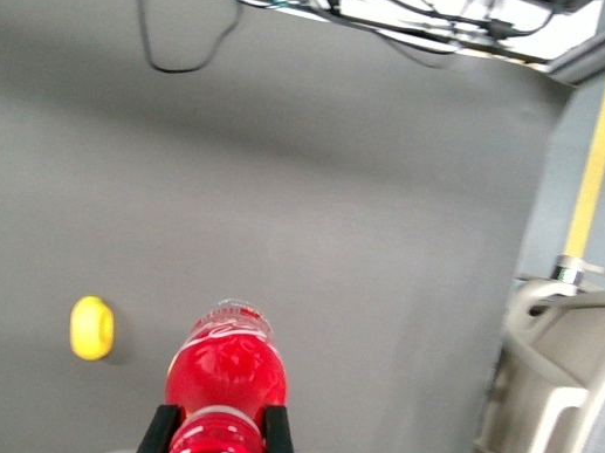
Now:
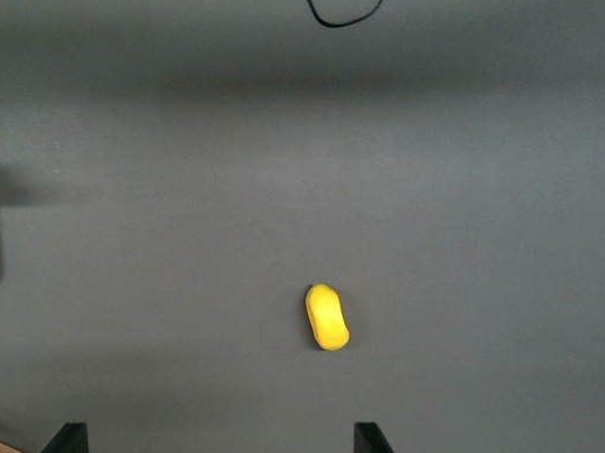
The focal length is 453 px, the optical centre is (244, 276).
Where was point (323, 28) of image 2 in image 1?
[152, 69]
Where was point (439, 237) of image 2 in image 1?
[218, 281]
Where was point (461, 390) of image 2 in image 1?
hidden
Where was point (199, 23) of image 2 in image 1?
[43, 37]
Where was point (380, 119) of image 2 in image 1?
[186, 162]
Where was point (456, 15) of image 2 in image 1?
[273, 88]
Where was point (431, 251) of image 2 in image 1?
[208, 292]
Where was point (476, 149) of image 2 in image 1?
[268, 209]
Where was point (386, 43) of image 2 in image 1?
[206, 96]
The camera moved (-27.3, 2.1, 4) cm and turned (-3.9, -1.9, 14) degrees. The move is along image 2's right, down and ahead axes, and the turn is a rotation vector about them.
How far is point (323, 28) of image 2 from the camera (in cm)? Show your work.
Match in image 1: (152, 69)
Lens distortion: small
Without the rotation = (152, 69) rotated by (3.9, 1.9, -14) degrees = (113, 60)
Parallax in x = 113 - 323 = -210 px
Pixels from centre = 113 - 244 = -131 px
Depth = (focal length * move right - pixels from centre * move ahead) / parallax = (453 * (-27.3) - (-131) * 4) / (-210) = (-12366.9 - (-524)) / (-210) = -11842.9 / (-210) = 56.4 cm
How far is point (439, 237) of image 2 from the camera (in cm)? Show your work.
Match in image 1: (218, 281)
Lens distortion: small
Without the rotation = (218, 281) rotated by (3.9, 1.9, -14) degrees = (231, 255)
Parallax in x = 231 - 439 = -208 px
Pixels from centre = 231 - 244 = -13 px
Depth = (focal length * move right - pixels from centre * move ahead) / parallax = (453 * (-27.3) - (-13) * 4) / (-208) = (-12366.9 - (-52)) / (-208) = -12314.9 / (-208) = 59.2 cm
